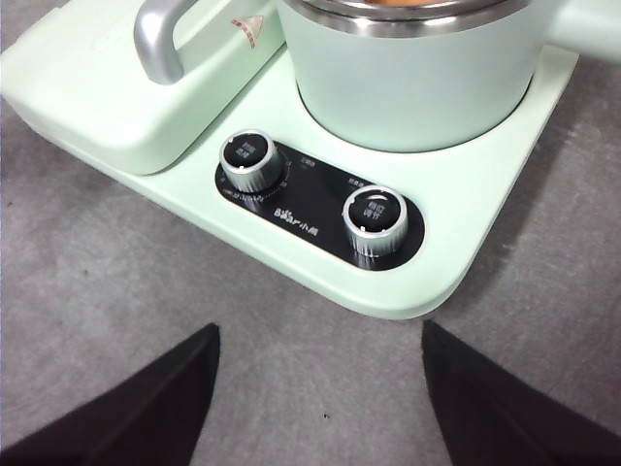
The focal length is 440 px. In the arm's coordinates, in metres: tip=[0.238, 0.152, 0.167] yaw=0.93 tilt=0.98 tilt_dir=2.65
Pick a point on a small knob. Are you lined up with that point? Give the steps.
Small knob: pixel (375, 209)
Going straight down, the gripper lands at: (371, 431)
Error right in the image ~ 0.016 m
Error up in the image ~ 0.091 m
Image right, in the arm's axes = (cos(yaw), sin(yaw)) = (cos(0.93), sin(0.93)) = (0.598, 0.802)
Image up, in the arm's axes = (-sin(yaw), cos(yaw)) = (-0.802, 0.598)
Move = error right * image right + error up * image up = 0.016 * (0.598, 0.802) + 0.091 * (-0.802, 0.598) = (-0.063, 0.067) m
Goal = tip + move = (0.238, 0.152) + (-0.063, 0.067) = (0.175, 0.219) m
Length of the move = sqrt((-0.063)**2 + 0.067**2) = 0.092 m
Lined up (within 0.02 m)? 0.092 >= 0.02, so no
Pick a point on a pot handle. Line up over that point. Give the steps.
Pot handle: pixel (585, 28)
Going straight down, the gripper lands at: (371, 431)
Error right in the image ~ 0.124 m
Error up in the image ~ 0.156 m
Image right, in the arm's axes = (cos(yaw), sin(yaw)) = (cos(0.93), sin(0.93)) = (0.598, 0.802)
Image up, in the arm's axes = (-sin(yaw), cos(yaw)) = (-0.802, 0.598)
Move = error right * image right + error up * image up = 0.124 * (0.598, 0.802) + 0.156 * (-0.802, 0.598) = (-0.051, 0.193) m
Goal = tip + move = (0.238, 0.152) + (-0.051, 0.193) = (0.187, 0.345) m
Length of the move = sqrt((-0.051)**2 + 0.193**2) = 0.200 m
Lined up already (within 0.02 m)? 0.200 >= 0.02, so no
